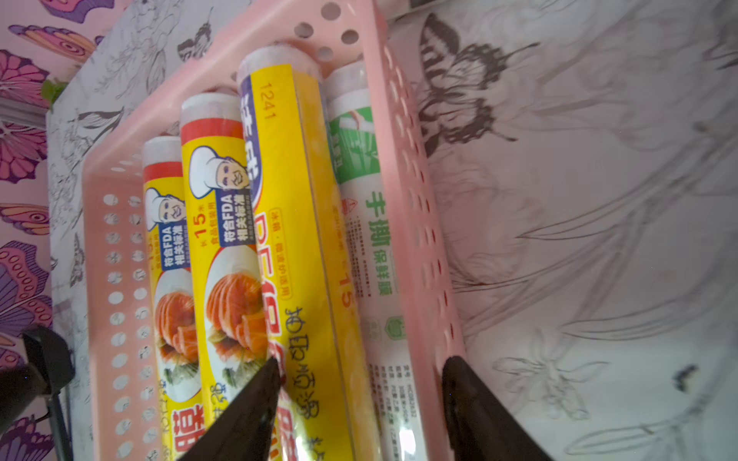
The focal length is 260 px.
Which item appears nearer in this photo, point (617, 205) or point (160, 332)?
point (617, 205)

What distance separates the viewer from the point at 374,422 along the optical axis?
3.91 inches

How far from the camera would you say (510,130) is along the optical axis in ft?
0.44

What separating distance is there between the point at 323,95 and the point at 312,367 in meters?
0.10

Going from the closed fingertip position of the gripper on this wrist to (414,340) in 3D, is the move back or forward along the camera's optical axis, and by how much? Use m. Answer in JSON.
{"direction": "back", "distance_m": 0.019}

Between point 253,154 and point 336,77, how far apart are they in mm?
50

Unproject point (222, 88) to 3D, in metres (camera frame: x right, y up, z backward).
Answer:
(-0.071, 0.065, -0.132)

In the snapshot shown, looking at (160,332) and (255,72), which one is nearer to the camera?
(255,72)

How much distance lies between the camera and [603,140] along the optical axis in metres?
0.12

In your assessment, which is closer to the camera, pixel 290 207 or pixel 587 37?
pixel 290 207

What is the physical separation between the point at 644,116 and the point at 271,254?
16.5 cm

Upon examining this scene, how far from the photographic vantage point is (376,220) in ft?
0.35

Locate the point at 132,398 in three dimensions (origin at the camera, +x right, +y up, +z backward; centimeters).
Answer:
(-16.0, -11.2, -18.0)

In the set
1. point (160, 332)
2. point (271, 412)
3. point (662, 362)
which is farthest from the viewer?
point (160, 332)

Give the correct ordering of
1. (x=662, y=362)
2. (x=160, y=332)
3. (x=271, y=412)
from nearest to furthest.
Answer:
(x=271, y=412), (x=662, y=362), (x=160, y=332)

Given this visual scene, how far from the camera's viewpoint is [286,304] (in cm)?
9.3

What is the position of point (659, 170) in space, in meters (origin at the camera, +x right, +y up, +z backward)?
(0.126, 0.022, -0.109)

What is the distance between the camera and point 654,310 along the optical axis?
0.357 feet

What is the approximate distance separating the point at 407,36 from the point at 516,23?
6.1 cm

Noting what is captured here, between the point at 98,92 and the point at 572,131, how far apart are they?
604 mm

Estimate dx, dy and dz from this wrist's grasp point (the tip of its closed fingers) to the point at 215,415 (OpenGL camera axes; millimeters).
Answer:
(-63, -25, -16)

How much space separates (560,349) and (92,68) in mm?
670

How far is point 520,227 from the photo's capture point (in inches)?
5.13

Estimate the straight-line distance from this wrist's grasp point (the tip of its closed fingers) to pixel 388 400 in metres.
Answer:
0.02

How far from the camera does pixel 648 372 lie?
0.357ft

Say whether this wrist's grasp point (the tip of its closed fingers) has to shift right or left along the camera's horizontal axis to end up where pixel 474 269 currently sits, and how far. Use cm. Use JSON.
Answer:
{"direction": "right", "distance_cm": 6.0}

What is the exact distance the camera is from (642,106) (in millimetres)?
112
